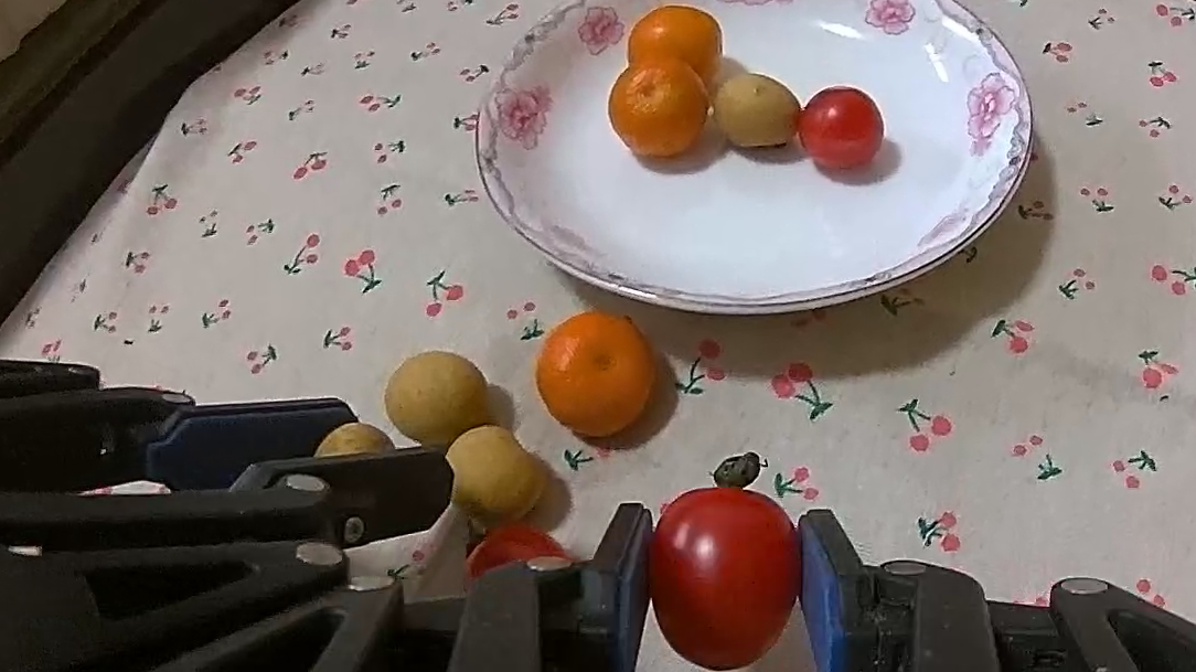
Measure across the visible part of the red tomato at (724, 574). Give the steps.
Physical span ~ 3.1 cm
Edges: (724, 487), (724, 668)
Span in pixels = 668 - 487 = 181 px
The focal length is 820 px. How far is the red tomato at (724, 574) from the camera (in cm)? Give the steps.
Depth = focal length * physical span / span in pixels = 820 * 3.1 / 181 = 14.0 cm
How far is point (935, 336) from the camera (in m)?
0.243
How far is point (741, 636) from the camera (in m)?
0.130
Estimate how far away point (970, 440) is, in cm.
22.4
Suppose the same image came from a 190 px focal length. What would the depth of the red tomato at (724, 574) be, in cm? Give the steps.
Depth = focal length * physical span / span in pixels = 190 * 3.1 / 181 = 3.3 cm
